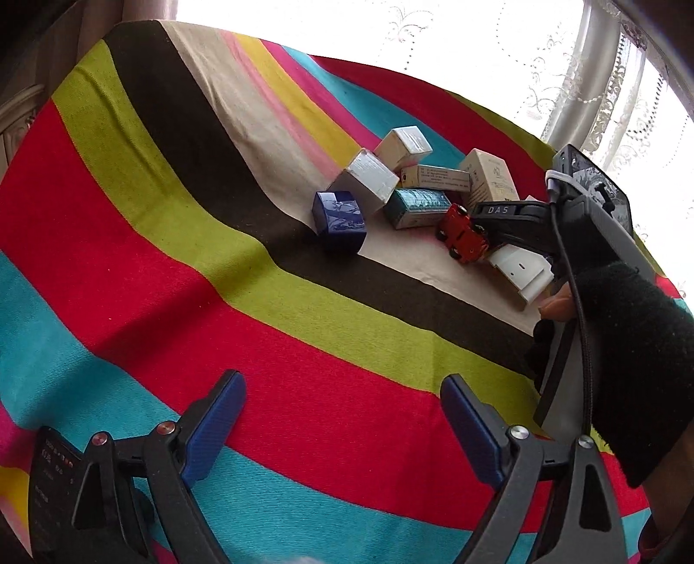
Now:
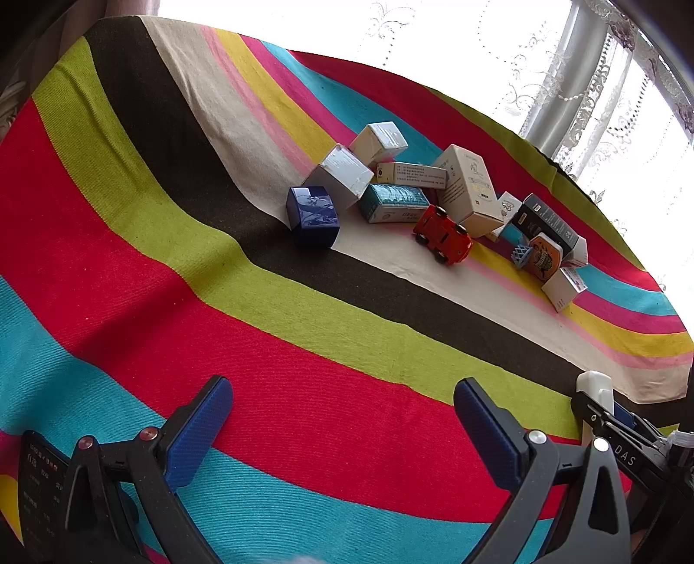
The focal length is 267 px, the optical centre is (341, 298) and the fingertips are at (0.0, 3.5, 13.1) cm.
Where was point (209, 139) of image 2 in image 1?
[234, 143]
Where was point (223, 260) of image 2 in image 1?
[250, 264]
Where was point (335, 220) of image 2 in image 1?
[361, 226]
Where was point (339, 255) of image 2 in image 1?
[366, 261]
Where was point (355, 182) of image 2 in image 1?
[381, 187]
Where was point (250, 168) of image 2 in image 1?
[276, 172]
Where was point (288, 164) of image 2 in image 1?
[314, 168]
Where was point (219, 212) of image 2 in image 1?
[246, 216]
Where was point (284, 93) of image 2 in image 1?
[308, 98]
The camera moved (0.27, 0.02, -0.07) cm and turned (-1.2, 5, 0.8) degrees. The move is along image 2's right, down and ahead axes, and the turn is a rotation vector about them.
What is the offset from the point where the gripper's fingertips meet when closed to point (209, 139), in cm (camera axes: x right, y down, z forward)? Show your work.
Same point in image 1: (234, 143)
Lens distortion: too large to triangulate
Depth by eye ≈ 14.2 cm
Right of the camera ≈ -9.0 cm
Down from the camera ≈ -10.8 cm
Offset = (right, down, depth) − fingertips = (-9.0, -10.8, 14.2) − (0.0, 3.5, 13.1) = (-9.0, -14.3, 1.1) cm
Between the fingers? no
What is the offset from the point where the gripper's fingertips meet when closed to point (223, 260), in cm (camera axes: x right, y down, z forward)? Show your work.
Same point in image 1: (250, 264)
Lens distortion: small
With the camera's turn undone = (250, 264) rotated by (1.2, -5, -0.8) degrees = (222, 259)
Parallax in x = 222 − 223 = -1 px, too small to triangulate
Depth by eye ≈ 14.9 cm
Right of the camera ≈ -7.1 cm
Down from the camera ≈ -2.3 cm
Offset = (right, down, depth) − fingertips = (-7.1, -2.3, 14.9) − (0.0, 3.5, 13.1) = (-7.1, -5.8, 1.8) cm
Between the fingers? no
